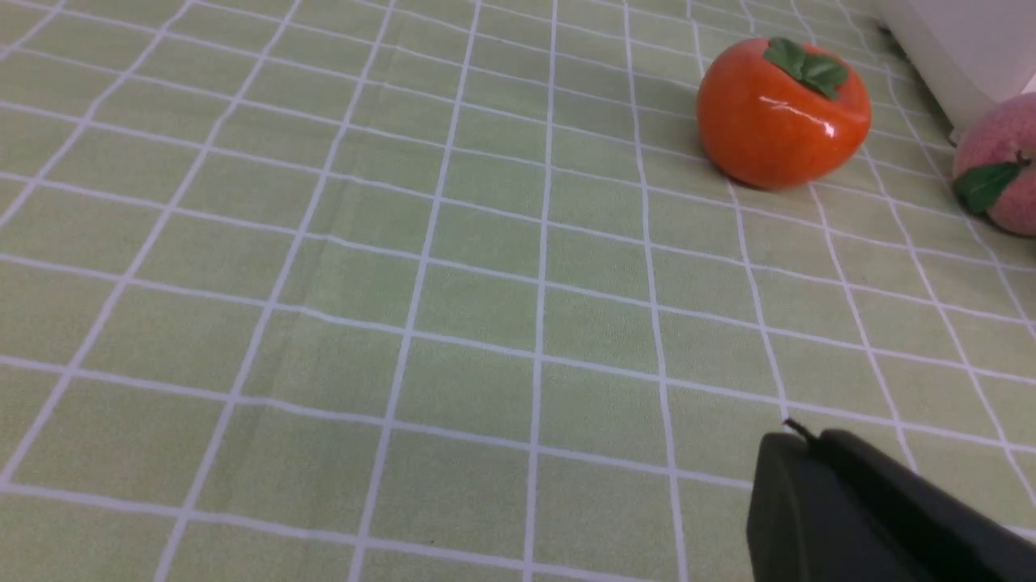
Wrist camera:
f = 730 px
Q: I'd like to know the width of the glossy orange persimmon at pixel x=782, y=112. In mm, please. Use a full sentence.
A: The estimated width of the glossy orange persimmon at pixel x=782, y=112 is 81 millimeters.
